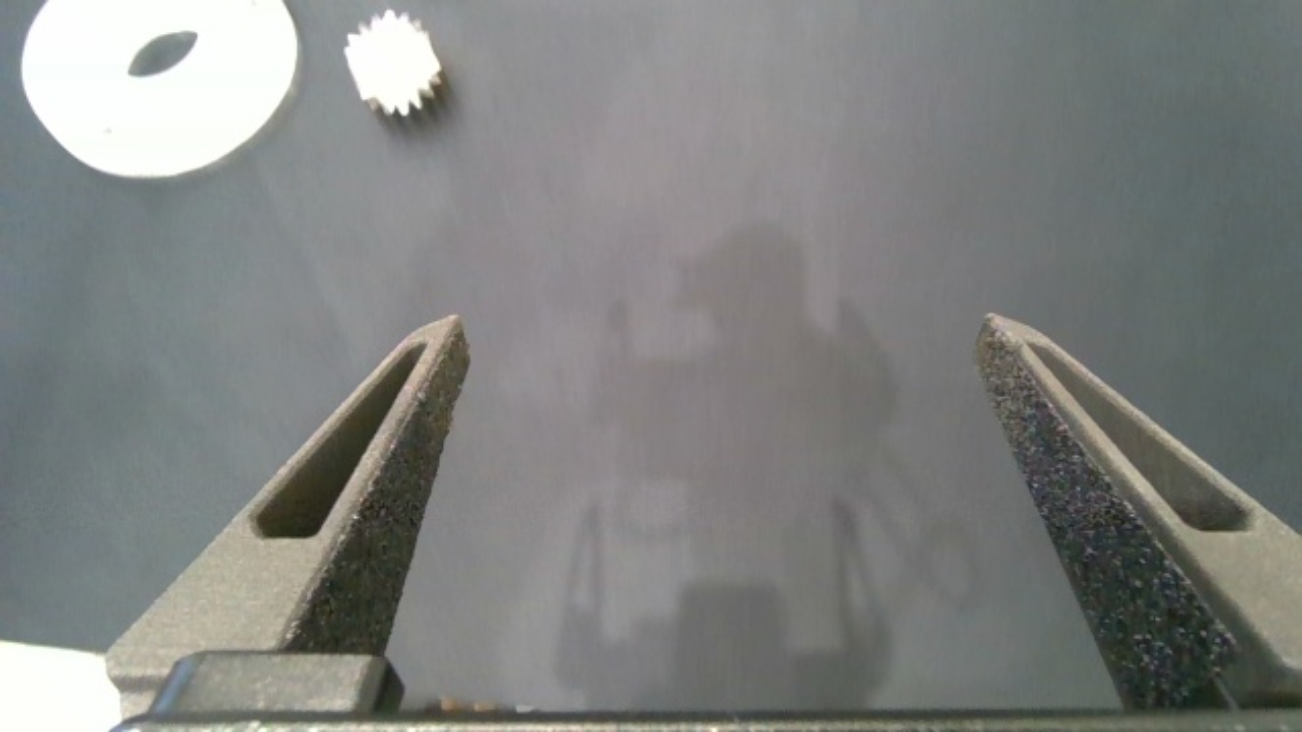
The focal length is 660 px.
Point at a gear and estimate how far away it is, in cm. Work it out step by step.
Location: (395, 64)
Opposite edges: (355, 81), (432, 48)
Span in the image = √((432 − 355)² + (81 − 48)²) = 84 px
Physical span ≈ 4.0 cm
Depth = focal length × physical span / span in the image = 660 × 4.0 / 84 = 31.4 cm
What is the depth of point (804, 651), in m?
0.253
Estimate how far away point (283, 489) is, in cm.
8.2
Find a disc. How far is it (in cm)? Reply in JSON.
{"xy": [224, 92], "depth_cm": 33.7}
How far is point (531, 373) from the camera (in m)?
0.292
